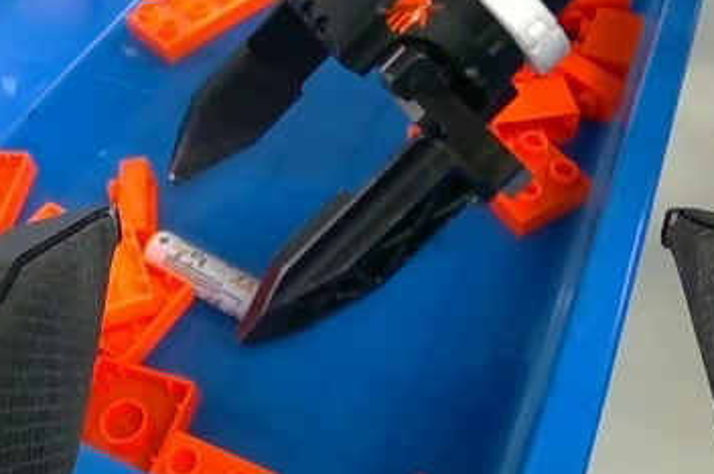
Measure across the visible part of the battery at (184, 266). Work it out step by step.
True size ≈ 3.7 cm
Opposite edges: (144, 246), (254, 303)
Size in the image = √((254 - 144)² + (303 - 246)²) = 124 px
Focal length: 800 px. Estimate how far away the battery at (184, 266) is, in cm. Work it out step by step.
Distance from the camera = focal length × true size / size in the image = 800 × 3.7 / 124 = 23.9 cm
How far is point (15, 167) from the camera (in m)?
0.254
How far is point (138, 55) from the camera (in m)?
0.305
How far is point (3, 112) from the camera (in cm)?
27.5
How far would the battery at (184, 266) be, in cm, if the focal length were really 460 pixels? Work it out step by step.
Distance from the camera = focal length × true size / size in the image = 460 × 3.7 / 124 = 13.7 cm
